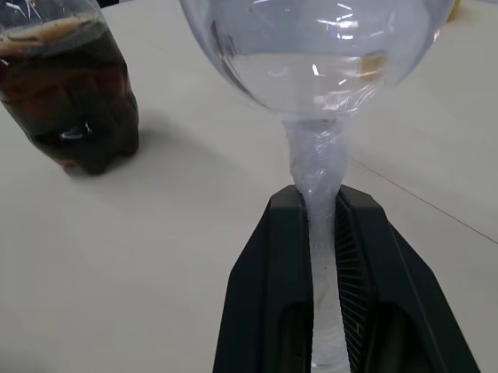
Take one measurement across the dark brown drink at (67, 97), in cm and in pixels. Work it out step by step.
Real span ≈ 9.7 cm
Edges: (51, 22), (83, 170)
Span in the image = sqrt((83 - 51)^2 + (170 - 22)^2) = 151 px
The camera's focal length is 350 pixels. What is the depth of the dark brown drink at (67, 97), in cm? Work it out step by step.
Depth = focal length * real span / span in the image = 350 * 9.7 / 151 = 22.5 cm
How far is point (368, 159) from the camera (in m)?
0.25
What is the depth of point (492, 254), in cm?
19.1
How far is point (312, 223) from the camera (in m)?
0.09
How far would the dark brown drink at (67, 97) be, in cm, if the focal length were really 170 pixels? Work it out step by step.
Depth = focal length * real span / span in the image = 170 * 9.7 / 151 = 10.9 cm
